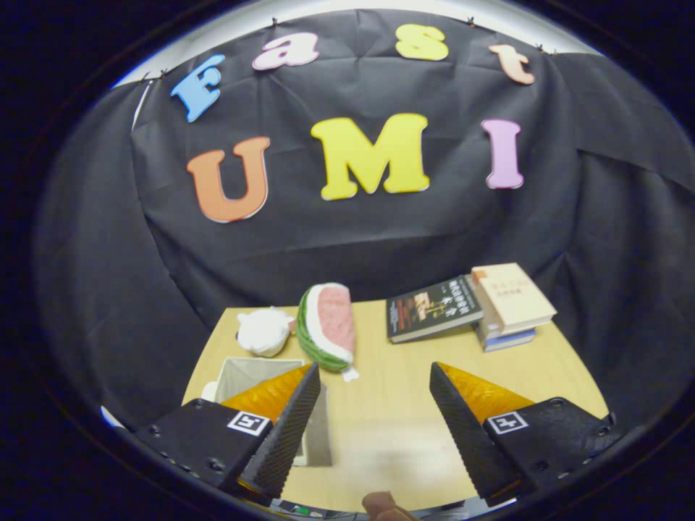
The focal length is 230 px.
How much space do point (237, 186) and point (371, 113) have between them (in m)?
0.529

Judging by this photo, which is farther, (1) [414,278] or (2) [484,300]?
(1) [414,278]

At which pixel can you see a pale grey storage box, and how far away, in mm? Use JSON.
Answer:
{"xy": [253, 373], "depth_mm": 430}

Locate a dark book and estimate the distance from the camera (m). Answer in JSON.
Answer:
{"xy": [433, 307], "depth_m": 0.599}

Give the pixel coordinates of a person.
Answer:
(384,504)

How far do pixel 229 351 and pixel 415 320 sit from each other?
60.7cm

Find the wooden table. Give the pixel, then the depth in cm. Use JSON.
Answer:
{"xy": [384, 420], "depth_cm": 38.6}

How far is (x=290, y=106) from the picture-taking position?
59.0 cm

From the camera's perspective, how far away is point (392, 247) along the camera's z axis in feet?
2.657

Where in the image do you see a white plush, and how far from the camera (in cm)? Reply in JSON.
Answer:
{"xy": [265, 331], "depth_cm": 58.1}

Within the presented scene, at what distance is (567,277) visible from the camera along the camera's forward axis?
0.728 meters

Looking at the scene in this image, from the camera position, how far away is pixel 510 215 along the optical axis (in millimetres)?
727

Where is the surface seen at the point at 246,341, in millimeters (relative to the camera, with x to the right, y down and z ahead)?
(-277, 242, 544)

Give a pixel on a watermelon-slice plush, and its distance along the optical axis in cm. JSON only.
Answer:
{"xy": [329, 325], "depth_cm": 54.1}

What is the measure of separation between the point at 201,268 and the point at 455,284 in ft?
3.230

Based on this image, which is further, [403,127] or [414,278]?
[414,278]

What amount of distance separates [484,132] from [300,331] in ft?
3.020

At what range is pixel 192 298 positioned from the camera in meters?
0.927

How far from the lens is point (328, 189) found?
72.7 cm

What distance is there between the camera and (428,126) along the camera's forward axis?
60.6 centimetres

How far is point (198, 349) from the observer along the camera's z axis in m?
0.899

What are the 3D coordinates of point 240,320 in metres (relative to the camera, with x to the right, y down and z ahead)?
(-0.318, 0.196, 0.610)

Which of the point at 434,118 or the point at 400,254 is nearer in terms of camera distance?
the point at 434,118
